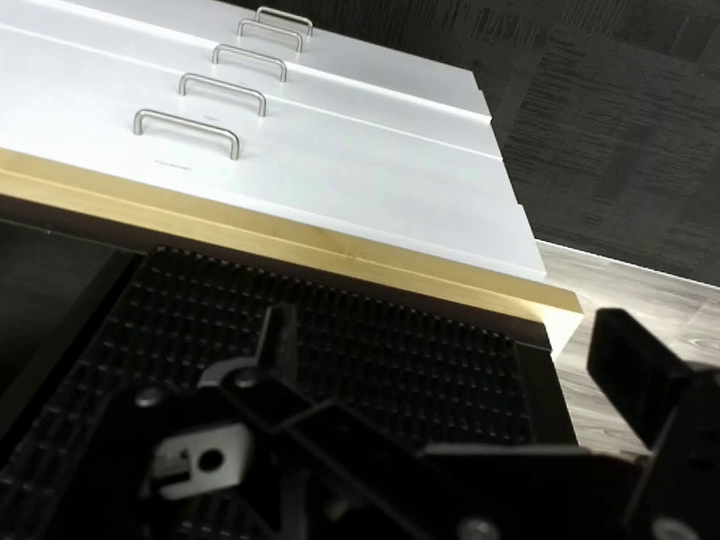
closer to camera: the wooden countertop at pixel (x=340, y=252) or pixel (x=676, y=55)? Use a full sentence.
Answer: The wooden countertop at pixel (x=340, y=252) and pixel (x=676, y=55) differ in depth, and the closer of them is the wooden countertop at pixel (x=340, y=252).
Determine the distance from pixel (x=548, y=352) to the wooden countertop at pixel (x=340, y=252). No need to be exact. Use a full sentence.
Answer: A straight line from pixel (x=548, y=352) to the wooden countertop at pixel (x=340, y=252) would be 204 millimetres long.
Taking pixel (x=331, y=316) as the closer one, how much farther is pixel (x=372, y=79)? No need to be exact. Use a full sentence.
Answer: Pixel (x=372, y=79) sits deeper in the scene than pixel (x=331, y=316), by 487 millimetres.
